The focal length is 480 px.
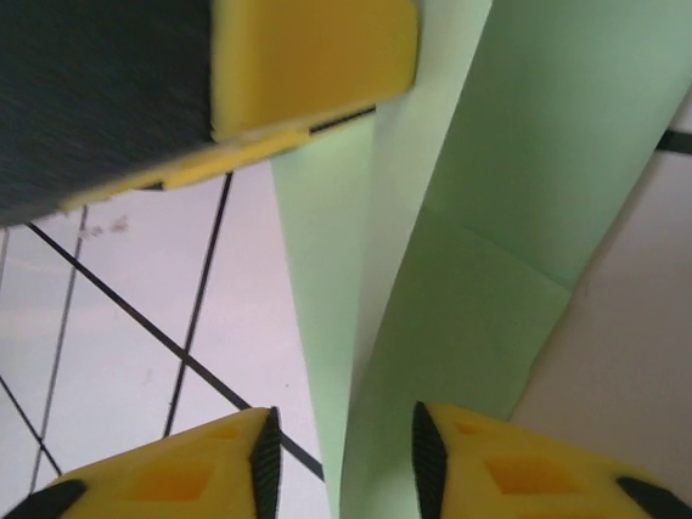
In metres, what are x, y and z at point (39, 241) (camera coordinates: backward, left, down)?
(-0.257, 0.168, -0.010)

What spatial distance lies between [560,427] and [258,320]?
8.8 centimetres

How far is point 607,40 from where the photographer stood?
9.1 cm

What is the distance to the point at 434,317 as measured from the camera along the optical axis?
0.364ft

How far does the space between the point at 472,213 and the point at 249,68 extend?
6.4 cm

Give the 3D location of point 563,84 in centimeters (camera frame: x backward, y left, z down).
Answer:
(-9.5, -4.3, -3.5)

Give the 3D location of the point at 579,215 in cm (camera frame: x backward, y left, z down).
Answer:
(-9.3, -4.5, -0.8)

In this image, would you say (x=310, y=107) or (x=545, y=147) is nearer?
(x=310, y=107)

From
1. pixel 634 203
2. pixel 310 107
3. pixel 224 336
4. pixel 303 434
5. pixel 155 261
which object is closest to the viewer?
pixel 310 107

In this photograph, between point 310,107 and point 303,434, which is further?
point 303,434

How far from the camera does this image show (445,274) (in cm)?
11.0

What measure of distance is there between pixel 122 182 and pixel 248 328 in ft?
0.306

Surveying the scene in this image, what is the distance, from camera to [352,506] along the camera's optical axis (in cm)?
12.3

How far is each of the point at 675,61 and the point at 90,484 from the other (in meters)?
0.115

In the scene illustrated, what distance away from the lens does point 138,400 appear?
18.9 centimetres

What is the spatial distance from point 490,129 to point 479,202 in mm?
16

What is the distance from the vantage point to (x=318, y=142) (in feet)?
0.442

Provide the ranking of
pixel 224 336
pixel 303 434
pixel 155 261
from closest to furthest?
pixel 303 434
pixel 224 336
pixel 155 261

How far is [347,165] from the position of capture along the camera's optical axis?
129mm

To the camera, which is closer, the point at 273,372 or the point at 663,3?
the point at 663,3

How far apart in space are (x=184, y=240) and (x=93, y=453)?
0.113 metres

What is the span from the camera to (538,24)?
9.8 cm

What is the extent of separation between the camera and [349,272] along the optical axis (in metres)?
0.127
